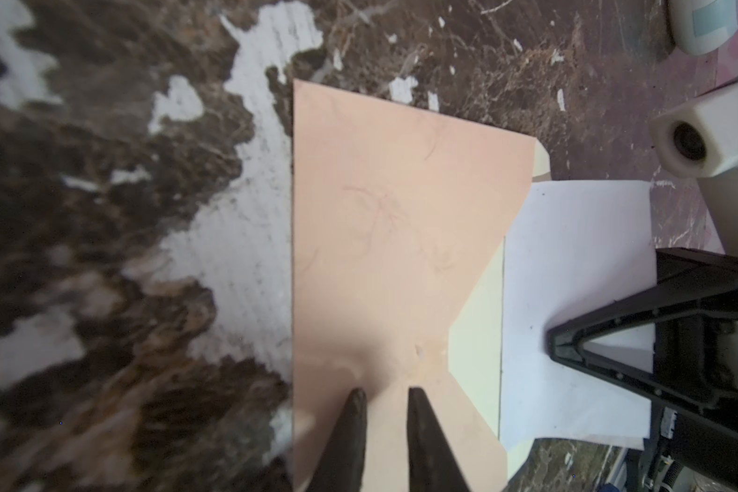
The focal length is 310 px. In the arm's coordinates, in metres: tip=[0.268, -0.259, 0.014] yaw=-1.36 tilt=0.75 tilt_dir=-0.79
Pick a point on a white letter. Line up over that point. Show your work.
White letter: pixel (576, 257)
Where the gripper would land: (367, 395)
Error right in the image ≈ 0.119 m
Error up in the image ≈ 0.029 m
Image right, in the arm's axes = (cos(yaw), sin(yaw)) = (cos(-1.36), sin(-1.36)) = (0.209, -0.978)
Image up, in the arm's axes = (-sin(yaw), cos(yaw)) = (0.978, 0.209)
Move = error right × image right + error up × image up = 0.119 × (0.209, -0.978) + 0.029 × (0.978, 0.209) = (0.053, -0.110) m
Goal = tip + move = (0.268, -0.259) + (0.053, -0.110) = (0.321, -0.369) m
Length of the move = √(0.053² + (-0.110)²) = 0.122 m
Already lined up (within 0.02 m)? 0.122 ≥ 0.02, so no
